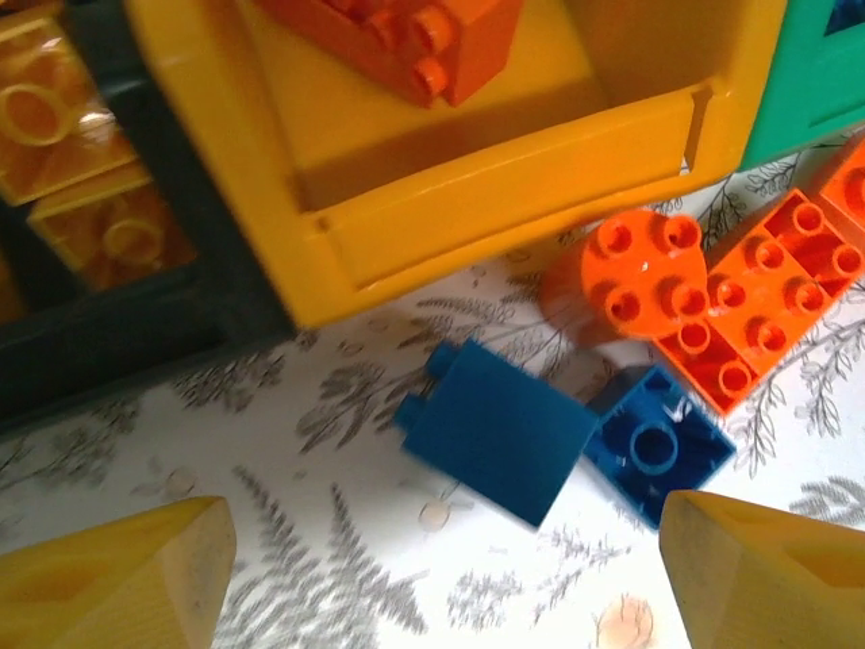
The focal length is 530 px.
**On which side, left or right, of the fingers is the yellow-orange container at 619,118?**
right

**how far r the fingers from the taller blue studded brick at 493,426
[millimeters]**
35

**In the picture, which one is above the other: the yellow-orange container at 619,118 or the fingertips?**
the yellow-orange container at 619,118

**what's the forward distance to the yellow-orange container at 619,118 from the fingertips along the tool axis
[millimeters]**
59

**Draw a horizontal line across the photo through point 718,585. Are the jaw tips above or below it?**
above

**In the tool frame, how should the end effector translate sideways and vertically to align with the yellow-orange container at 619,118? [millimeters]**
40 to the right, 62 up

